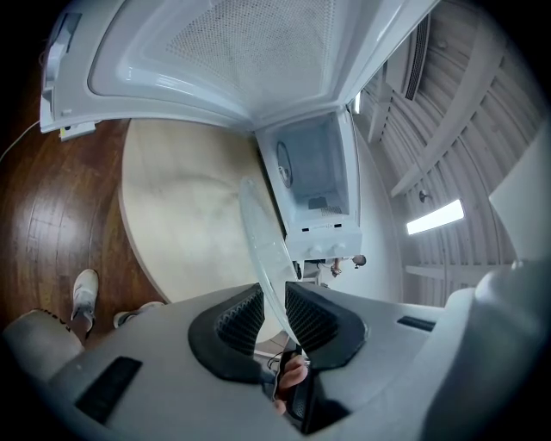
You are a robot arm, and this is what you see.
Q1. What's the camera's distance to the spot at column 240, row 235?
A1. Depth: 0.233m.

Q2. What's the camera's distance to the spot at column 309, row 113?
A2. Depth: 0.239m.

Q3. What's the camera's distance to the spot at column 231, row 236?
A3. Depth: 0.209m.

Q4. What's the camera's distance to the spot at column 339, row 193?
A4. Depth: 0.469m.

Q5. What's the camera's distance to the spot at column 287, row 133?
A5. Depth: 0.465m.

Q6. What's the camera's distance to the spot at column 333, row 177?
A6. Depth: 0.515m.

